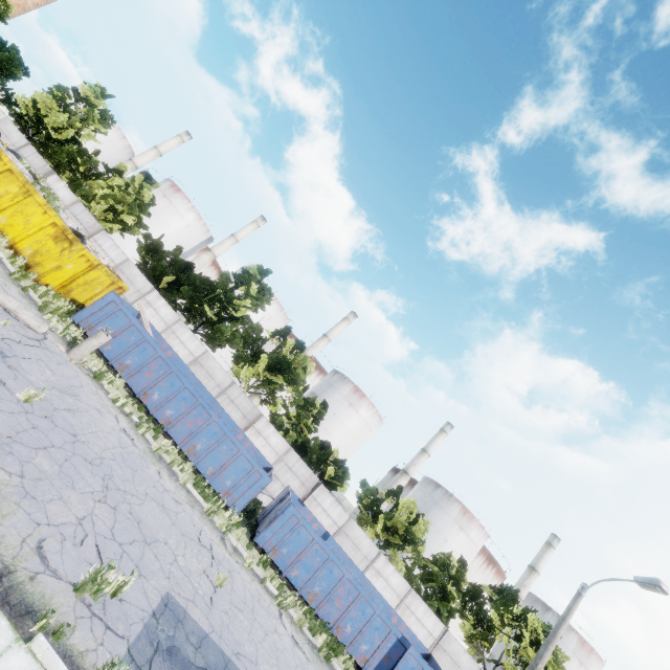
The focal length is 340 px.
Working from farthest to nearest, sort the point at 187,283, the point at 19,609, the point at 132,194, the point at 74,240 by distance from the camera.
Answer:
1. the point at 187,283
2. the point at 132,194
3. the point at 74,240
4. the point at 19,609

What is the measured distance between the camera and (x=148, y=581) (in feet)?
23.2

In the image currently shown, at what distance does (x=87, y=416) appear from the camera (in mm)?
10211

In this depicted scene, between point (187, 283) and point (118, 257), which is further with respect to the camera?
point (187, 283)

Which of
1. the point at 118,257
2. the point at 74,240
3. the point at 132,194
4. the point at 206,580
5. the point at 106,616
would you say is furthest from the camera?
the point at 132,194

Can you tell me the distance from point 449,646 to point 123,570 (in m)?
23.0

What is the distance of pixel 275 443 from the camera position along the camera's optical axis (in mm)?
22094

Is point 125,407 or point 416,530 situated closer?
point 125,407

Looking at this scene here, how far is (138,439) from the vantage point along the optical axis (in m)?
12.3

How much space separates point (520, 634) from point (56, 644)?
31.4m

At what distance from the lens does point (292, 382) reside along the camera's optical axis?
28312 millimetres

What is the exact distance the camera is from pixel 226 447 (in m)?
15.1

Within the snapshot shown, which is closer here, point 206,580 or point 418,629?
point 206,580

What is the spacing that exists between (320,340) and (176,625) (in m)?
48.2

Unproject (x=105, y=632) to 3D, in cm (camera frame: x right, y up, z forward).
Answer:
(-365, -473, 532)

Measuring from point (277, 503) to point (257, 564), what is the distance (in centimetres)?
430

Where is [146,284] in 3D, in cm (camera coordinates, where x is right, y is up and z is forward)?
(-1318, 354, 2338)

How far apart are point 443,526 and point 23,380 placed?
2227 inches

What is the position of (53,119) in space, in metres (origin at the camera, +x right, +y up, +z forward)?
(-22.00, 16.84, 26.22)

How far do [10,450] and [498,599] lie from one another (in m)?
33.9

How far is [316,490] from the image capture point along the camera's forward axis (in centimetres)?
2158

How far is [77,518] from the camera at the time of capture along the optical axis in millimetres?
6668

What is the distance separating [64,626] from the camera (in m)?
4.84
